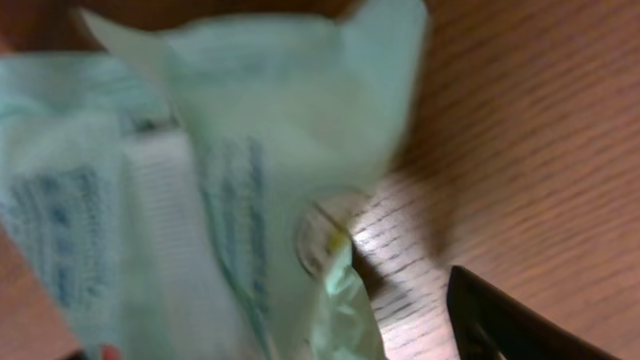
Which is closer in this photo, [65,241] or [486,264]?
[65,241]

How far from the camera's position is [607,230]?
0.341ft

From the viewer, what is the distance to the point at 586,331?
126mm

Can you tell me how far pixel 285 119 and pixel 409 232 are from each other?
52 millimetres

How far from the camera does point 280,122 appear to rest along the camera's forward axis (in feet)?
0.244

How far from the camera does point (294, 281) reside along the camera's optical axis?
9.2 cm

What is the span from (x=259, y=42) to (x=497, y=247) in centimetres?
9.1

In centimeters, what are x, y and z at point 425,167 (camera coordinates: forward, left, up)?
(8.9, -2.8, 0.3)

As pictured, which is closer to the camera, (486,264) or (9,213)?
(9,213)

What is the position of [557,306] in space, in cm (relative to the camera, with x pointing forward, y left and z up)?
(11.8, -8.5, -4.5)

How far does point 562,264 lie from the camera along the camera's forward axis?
0.358 feet

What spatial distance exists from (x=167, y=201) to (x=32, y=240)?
0.037 m

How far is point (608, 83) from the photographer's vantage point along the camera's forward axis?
8.2cm

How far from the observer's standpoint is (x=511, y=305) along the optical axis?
7.0cm

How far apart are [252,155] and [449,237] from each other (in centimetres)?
6.5

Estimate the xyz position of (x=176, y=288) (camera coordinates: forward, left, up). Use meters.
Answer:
(0.082, 0.036, -0.027)

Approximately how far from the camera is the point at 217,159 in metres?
0.075

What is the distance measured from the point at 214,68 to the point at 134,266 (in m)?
0.053

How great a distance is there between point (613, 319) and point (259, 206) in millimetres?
139

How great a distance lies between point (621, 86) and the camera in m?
0.082
